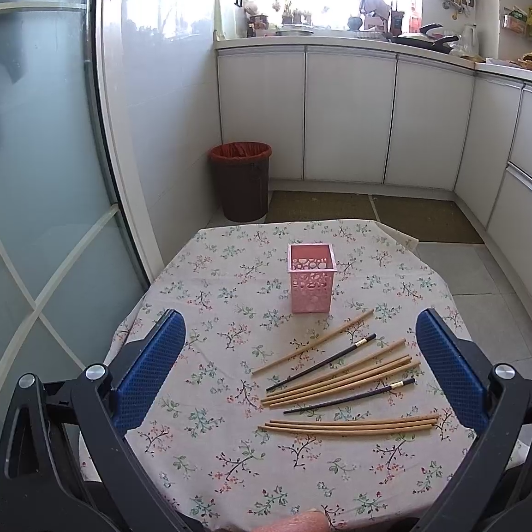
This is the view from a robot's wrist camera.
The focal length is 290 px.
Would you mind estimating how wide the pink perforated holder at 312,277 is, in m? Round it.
about 0.07 m

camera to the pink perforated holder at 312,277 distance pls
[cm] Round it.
about 45 cm

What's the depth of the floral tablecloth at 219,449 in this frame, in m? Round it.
about 0.28 m

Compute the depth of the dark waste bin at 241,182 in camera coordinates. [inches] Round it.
about 44 in

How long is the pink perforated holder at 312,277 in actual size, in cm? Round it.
about 12 cm

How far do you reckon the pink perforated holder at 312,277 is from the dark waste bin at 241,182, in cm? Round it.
about 77 cm

